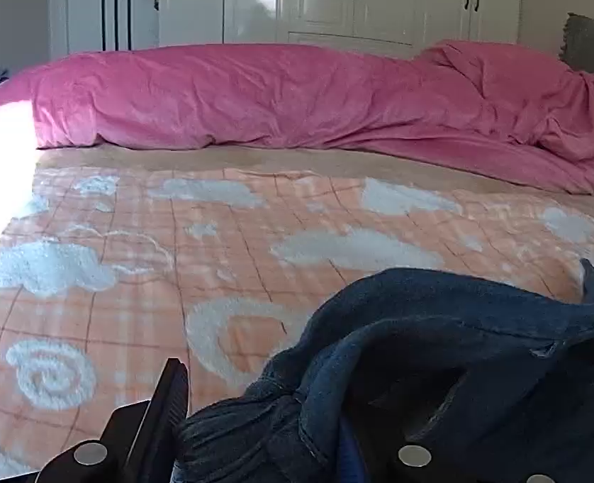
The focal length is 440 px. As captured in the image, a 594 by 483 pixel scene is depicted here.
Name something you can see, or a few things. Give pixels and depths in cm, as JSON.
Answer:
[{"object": "pink duvet", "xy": [322, 106], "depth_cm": 82.1}]

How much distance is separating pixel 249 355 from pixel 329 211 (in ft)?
0.913

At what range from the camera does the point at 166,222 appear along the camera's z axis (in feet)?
1.570

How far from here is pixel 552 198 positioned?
0.770 metres

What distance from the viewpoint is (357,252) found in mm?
461

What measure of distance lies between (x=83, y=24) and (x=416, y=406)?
3.564 meters

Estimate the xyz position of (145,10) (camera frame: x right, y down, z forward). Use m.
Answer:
(-1.077, -1.744, 2.798)

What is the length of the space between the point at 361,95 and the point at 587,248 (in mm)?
509

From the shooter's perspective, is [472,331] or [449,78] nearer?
[472,331]

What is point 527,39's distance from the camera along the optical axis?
2.525 meters

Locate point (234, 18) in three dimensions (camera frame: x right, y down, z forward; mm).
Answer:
(-346, -1364, 2405)

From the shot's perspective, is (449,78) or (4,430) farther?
(449,78)

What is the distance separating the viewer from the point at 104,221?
1.525ft

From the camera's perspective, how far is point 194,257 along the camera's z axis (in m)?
0.416

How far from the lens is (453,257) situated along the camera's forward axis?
0.467 m

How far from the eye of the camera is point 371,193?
1.875 feet

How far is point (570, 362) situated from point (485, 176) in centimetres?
71.7

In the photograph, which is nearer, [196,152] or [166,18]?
[196,152]
